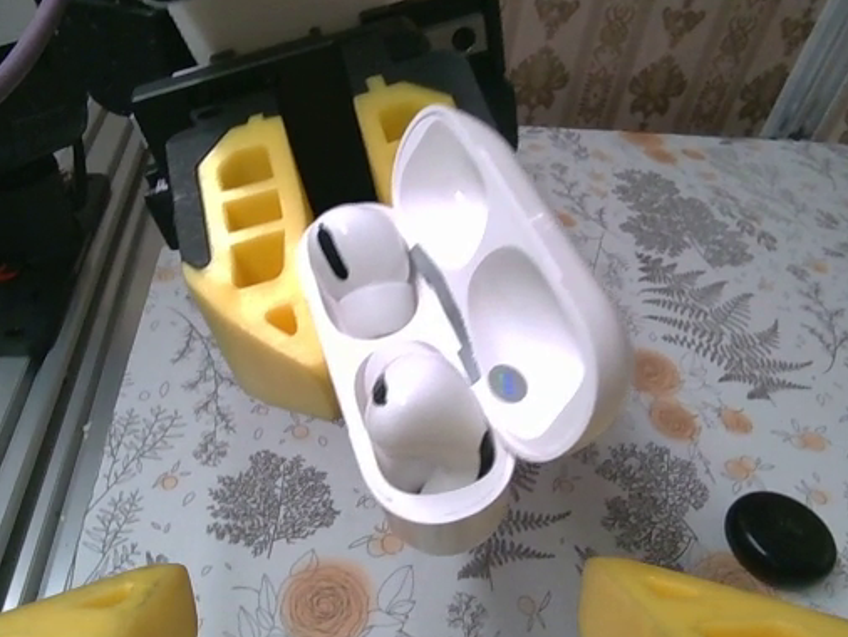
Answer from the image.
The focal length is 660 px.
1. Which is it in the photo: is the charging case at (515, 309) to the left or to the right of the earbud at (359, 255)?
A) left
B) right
B
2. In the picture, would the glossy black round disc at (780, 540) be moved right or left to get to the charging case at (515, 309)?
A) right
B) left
B
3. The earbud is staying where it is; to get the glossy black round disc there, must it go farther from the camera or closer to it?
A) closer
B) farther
A
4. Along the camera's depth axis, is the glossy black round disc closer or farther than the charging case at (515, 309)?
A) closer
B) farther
B
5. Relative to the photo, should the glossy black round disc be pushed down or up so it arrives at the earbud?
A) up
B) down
A
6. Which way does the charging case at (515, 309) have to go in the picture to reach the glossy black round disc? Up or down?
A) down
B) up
A
